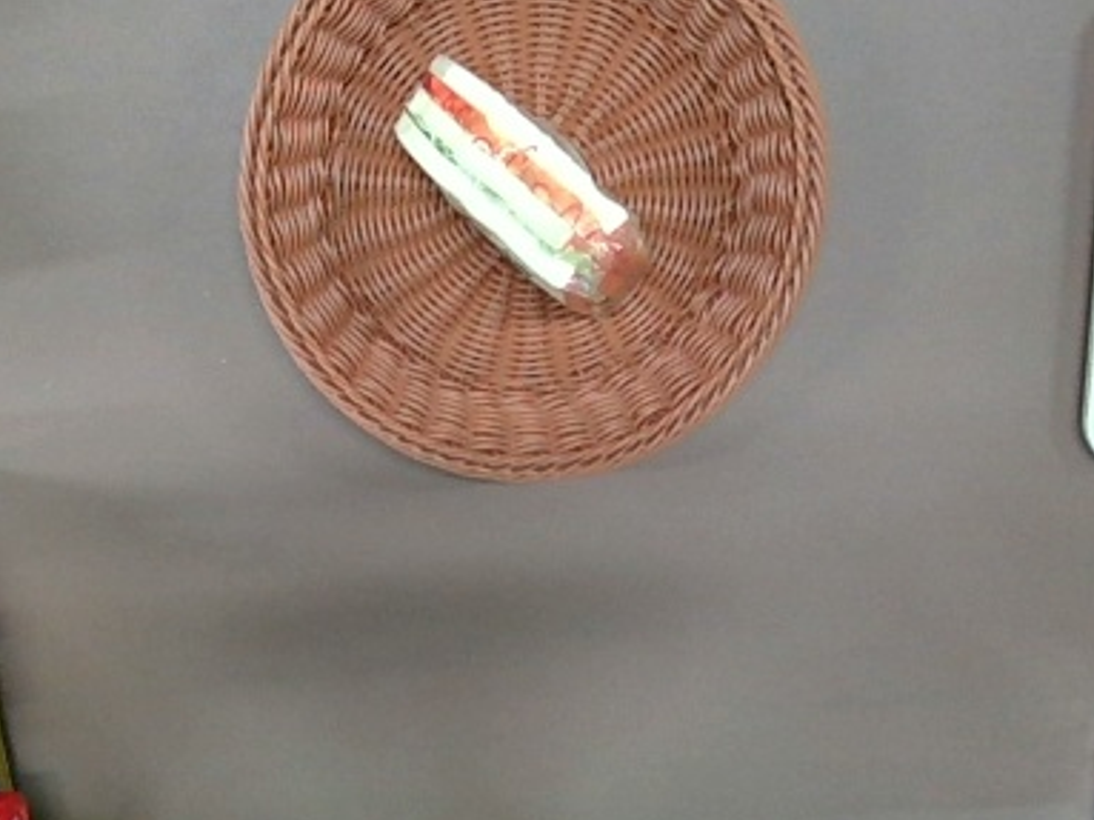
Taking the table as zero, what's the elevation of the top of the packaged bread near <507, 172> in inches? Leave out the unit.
5.2
